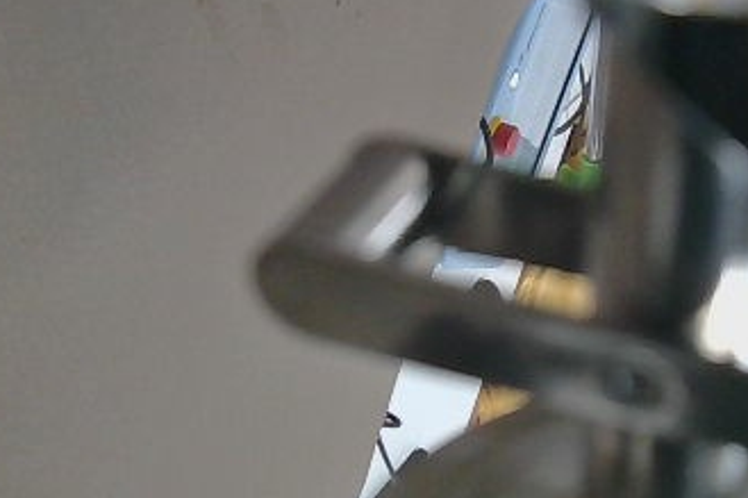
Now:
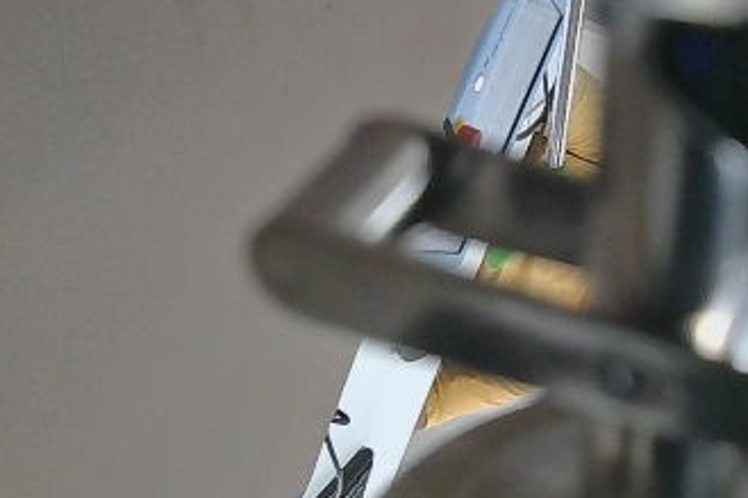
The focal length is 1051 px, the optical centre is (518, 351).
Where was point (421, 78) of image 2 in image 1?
[454, 79]
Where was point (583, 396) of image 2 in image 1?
moved
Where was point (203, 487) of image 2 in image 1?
[258, 496]
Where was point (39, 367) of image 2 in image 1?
[91, 387]
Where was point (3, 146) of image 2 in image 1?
[43, 174]
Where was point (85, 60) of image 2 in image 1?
[119, 84]
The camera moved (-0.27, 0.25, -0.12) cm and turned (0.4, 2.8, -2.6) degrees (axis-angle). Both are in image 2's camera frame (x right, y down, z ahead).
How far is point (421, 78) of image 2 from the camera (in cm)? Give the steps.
Same point in image 1: (454, 79)
Lens distortion: small
Corrected for the turn = (454, 79) rotated by (-0.4, -2.8, 2.6) degrees = (415, 82)
Disparity in x = 415 - 421 = -6 px, too small to triangulate
Estimated depth ≈ 54.7 cm
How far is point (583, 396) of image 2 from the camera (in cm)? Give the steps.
Same point in image 1: it moved, so can't triangulate
Estimated depth ≈ 11.5 cm
